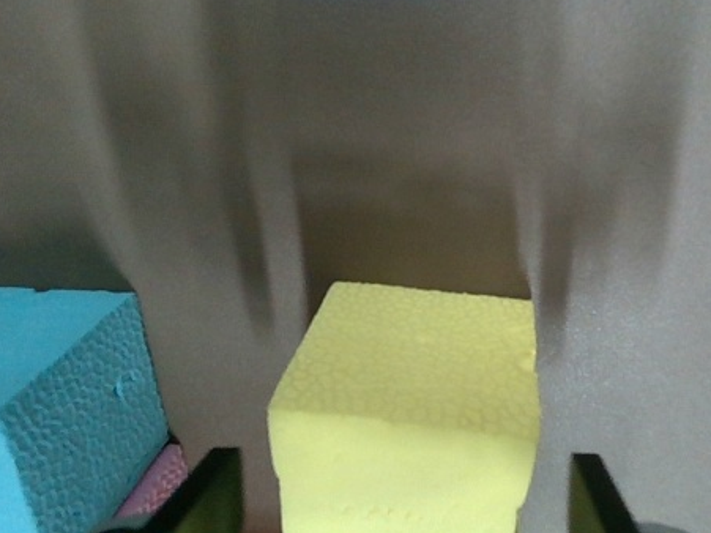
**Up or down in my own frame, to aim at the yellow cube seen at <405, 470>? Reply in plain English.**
To point straight at the yellow cube seen at <405, 470>, the robot's hand shifts in its camera picture up.

